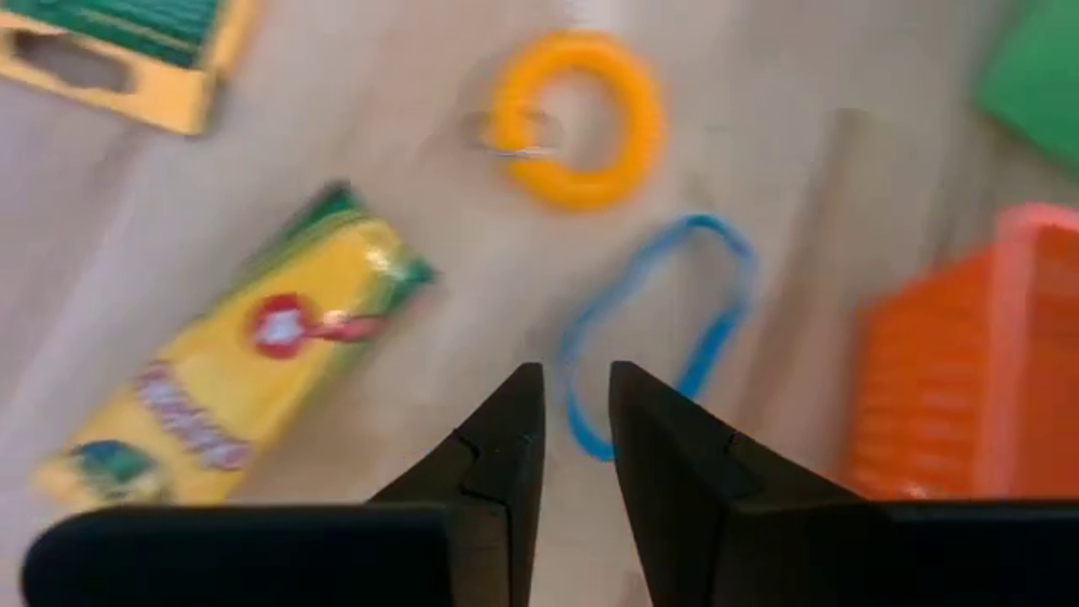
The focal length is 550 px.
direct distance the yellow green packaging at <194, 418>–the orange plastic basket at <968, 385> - 16.6 centimetres
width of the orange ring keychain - 5.0 centimetres
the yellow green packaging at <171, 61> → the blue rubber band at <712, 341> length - 16.6 centimetres
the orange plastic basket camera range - 11.4 centimetres
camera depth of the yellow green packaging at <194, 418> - 12.1 centimetres
